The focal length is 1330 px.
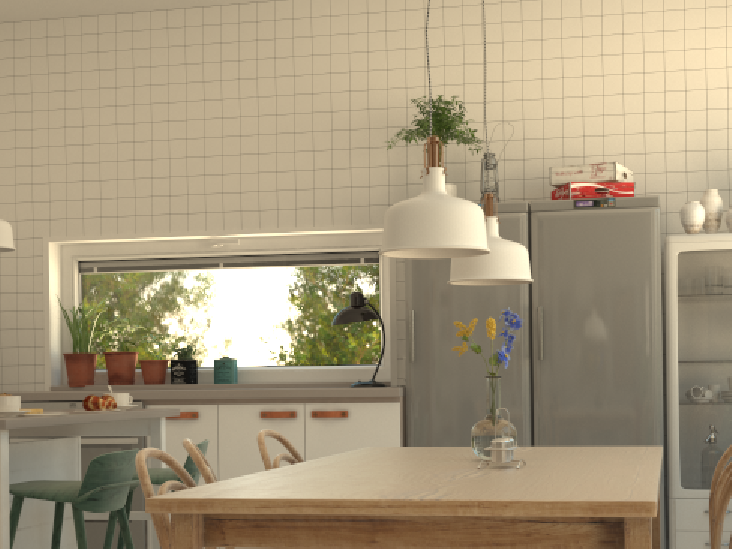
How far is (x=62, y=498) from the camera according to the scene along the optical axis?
13.2 ft

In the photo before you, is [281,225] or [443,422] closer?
[443,422]

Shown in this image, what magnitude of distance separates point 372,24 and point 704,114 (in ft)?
5.53

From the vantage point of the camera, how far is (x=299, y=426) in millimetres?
6100

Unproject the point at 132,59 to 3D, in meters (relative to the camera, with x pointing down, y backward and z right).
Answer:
(-1.11, -7.02, -1.21)

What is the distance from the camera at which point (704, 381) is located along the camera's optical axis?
5.81 meters

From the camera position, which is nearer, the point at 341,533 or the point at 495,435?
the point at 341,533

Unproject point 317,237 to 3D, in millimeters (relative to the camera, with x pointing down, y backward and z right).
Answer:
(-186, -6876, -250)

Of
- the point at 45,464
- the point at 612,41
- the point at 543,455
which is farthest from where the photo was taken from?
the point at 612,41

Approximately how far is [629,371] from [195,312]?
2.39 metres

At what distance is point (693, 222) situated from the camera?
587 cm

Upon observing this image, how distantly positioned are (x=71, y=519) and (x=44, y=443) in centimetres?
38

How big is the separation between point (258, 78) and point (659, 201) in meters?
2.19

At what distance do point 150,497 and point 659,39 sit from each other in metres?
4.50

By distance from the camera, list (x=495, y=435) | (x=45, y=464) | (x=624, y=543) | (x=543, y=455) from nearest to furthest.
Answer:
(x=624, y=543) < (x=495, y=435) < (x=543, y=455) < (x=45, y=464)

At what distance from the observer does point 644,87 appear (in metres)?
6.42

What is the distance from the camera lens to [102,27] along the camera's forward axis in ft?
23.2

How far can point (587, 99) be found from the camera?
648 centimetres

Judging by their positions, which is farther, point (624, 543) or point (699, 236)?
point (699, 236)

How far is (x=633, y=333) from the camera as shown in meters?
5.83

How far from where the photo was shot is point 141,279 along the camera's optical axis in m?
7.11

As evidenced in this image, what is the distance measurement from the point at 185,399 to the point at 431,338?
1.21 meters

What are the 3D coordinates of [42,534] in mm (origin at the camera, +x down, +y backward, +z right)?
(971, -4914, -1207)
